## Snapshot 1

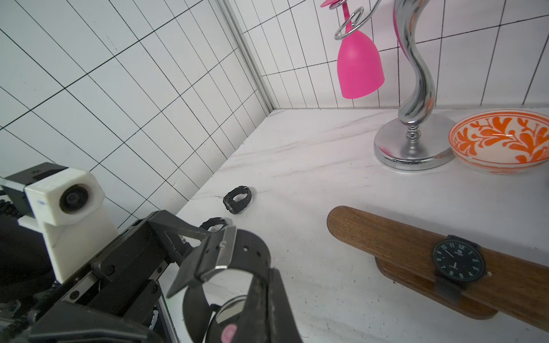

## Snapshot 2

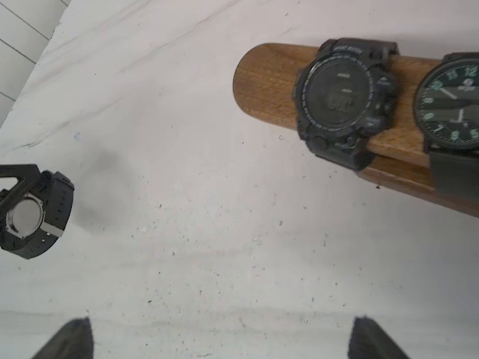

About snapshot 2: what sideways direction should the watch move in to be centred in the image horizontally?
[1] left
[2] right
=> 1
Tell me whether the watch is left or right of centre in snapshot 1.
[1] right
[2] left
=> 1
